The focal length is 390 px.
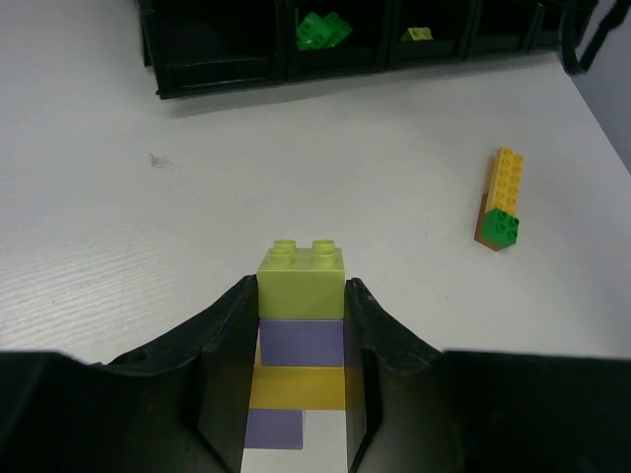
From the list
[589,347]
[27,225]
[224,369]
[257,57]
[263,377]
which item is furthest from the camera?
[589,347]

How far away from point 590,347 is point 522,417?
51.1 cm

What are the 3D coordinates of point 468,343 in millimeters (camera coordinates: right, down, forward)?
(156, 100, 381)

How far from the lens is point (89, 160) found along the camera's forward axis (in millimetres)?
317

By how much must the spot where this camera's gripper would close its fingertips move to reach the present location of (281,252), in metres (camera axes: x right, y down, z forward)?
(-0.006, -0.013, 0.001)

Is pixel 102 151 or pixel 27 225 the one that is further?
pixel 102 151

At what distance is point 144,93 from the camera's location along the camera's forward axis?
0.351 m

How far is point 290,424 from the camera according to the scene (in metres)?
0.149

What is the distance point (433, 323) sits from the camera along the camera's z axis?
0.374 meters

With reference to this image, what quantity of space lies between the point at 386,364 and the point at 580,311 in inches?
19.09

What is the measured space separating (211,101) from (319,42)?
0.428ft

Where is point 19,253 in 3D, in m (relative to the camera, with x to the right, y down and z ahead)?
(-0.215, 0.008, 0.280)

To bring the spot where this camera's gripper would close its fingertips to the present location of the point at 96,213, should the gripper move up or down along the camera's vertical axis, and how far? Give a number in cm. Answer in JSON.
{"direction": "up", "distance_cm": 4.0}

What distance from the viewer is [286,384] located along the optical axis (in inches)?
5.73

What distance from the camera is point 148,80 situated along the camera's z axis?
356 mm

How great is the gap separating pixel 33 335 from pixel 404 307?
0.994 ft

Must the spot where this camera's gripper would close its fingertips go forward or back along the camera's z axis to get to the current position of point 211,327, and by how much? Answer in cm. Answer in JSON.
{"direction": "back", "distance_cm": 5.5}

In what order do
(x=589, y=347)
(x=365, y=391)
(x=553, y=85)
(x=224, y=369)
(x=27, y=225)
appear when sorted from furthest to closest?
1. (x=553, y=85)
2. (x=589, y=347)
3. (x=27, y=225)
4. (x=224, y=369)
5. (x=365, y=391)

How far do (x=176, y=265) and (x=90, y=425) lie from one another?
0.282 meters

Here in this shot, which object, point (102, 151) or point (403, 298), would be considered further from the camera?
point (403, 298)

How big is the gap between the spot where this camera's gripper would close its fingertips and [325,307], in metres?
0.016

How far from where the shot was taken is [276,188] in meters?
0.364

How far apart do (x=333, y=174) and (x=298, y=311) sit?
26.8 centimetres

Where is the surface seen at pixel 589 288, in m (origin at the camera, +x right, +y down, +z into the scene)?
(0.334, 0.055, 0.459)

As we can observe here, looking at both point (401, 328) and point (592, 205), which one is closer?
point (401, 328)

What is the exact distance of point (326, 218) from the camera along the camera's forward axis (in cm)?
37.2

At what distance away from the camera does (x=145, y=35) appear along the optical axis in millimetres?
304
